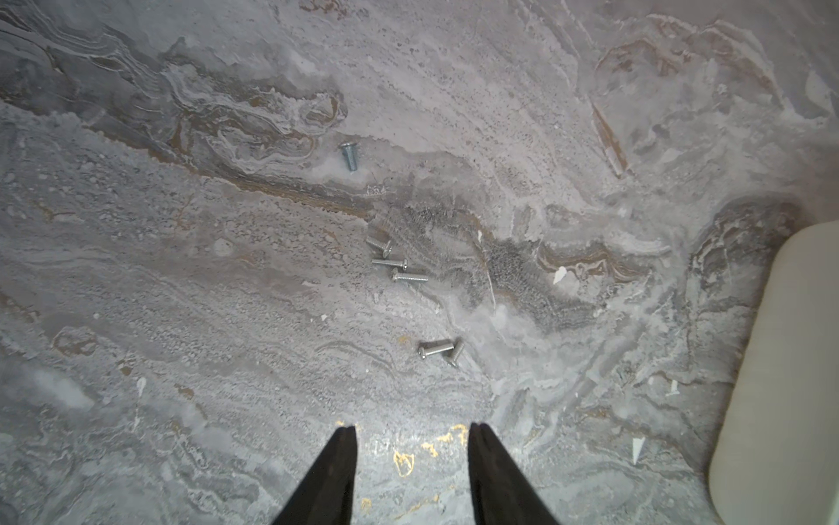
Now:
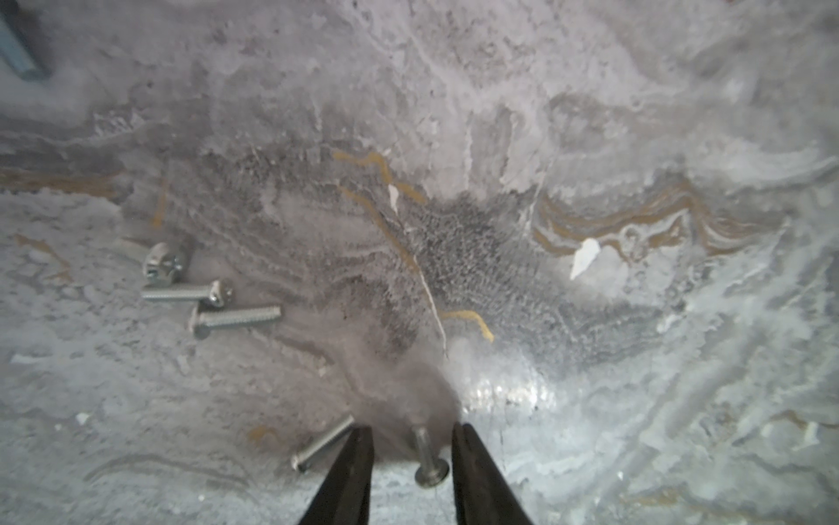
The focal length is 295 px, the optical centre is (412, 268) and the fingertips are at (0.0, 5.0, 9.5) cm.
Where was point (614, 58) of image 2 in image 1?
[573, 193]
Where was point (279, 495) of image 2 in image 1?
[405, 375]
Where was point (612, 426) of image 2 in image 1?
[572, 364]
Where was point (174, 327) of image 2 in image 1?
[376, 279]
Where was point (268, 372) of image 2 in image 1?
[413, 307]
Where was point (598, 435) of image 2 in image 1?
[565, 368]
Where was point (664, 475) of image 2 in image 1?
[599, 399]
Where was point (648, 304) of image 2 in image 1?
[589, 302]
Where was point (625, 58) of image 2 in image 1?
[577, 194]
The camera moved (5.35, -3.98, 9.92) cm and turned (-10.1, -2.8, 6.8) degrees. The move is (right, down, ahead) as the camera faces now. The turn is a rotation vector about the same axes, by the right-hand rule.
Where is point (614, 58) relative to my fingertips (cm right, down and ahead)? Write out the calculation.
Same point in image 1: (573, 193)
Lens distortion: small
Corrected for the turn = (573, 193) rotated by (10.1, 2.8, -6.8) degrees = (590, 109)
Shift in y = 109 − 58 = 51 px
Pixels from centre = 109 − 268 = -159 px
Depth = (focal length × move down − pixels from centre × move ahead) ÷ shift = (295 × (-3.98) − (-159) × 9.92) ÷ 51 = (-1174.1 − (-1577.28)) ÷ 51 = 403.18 ÷ 51 = 7.9 cm
Right of the camera ≈ 5.4 cm
Down from the camera ≈ -5.3 cm
Offset = (right, down, depth) − fingertips = (5.4, -5.3, 7.9) − (0.0, 5.0, 9.5) = (5.4, -10.3, -1.6) cm
If I closed now, would that point be between the fingertips? no
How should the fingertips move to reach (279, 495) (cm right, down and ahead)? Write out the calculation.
Same point in image 1: (405, 375)
Lens distortion: small
Corrected for the turn = (405, 375) rotated by (10.1, 2.8, -6.8) degrees = (429, 319)
Shift in y = 319 − 495 = -176 px
Pixels from centre = 319 − 268 = 51 px
Depth = (focal length × move down − pixels from centre × move ahead) ÷ shift = (295 × (-3.98) − 51 × 9.92) ÷ (-176) = (-1174.1 − 505.92) ÷ (-176) = -1680.02 ÷ (-176) = 9.5 cm
Right of the camera ≈ -4.3 cm
Down from the camera ≈ 6.9 cm
Offset = (right, down, depth) − fingertips = (-4.3, 6.9, 9.5) − (0.0, 5.0, 9.5) = (-4.3, 1.9, 0.0) cm
If I closed now, would that point be between the fingertips? maybe
